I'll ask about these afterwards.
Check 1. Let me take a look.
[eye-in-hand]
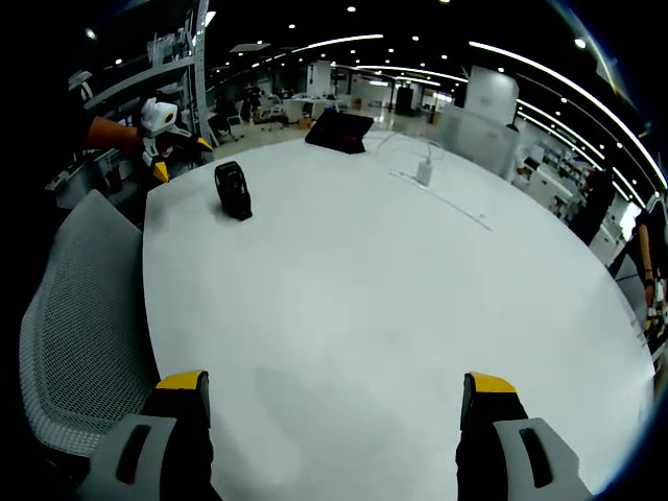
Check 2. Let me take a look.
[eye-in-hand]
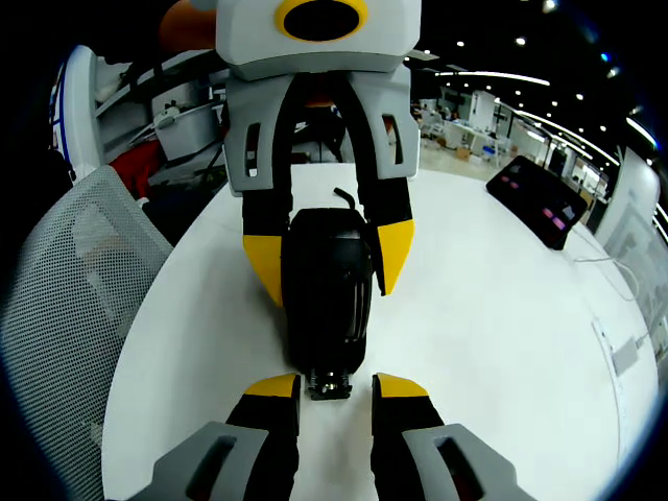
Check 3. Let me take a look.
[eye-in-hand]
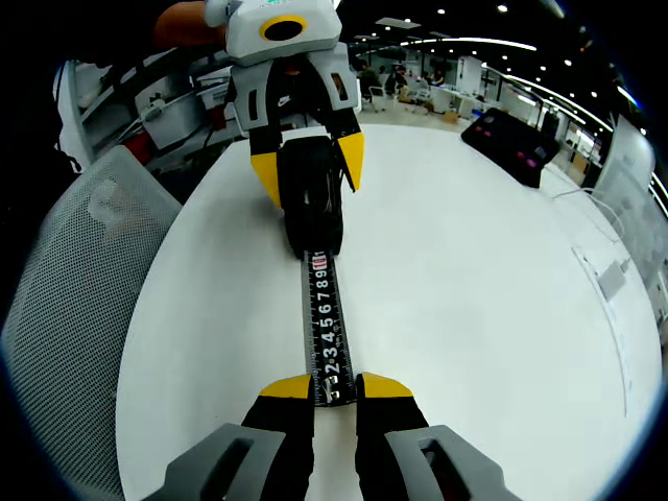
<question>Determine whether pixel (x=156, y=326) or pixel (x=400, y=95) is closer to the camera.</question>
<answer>pixel (x=156, y=326)</answer>
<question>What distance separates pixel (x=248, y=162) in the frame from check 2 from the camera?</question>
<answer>99 mm</answer>
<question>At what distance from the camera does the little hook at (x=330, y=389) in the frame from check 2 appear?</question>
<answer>116 mm</answer>
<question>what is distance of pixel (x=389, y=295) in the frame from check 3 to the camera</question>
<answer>159 mm</answer>
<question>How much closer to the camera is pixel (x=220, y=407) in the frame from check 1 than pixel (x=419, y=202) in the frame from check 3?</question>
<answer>88 mm</answer>
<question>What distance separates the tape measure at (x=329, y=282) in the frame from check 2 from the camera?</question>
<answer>101 mm</answer>
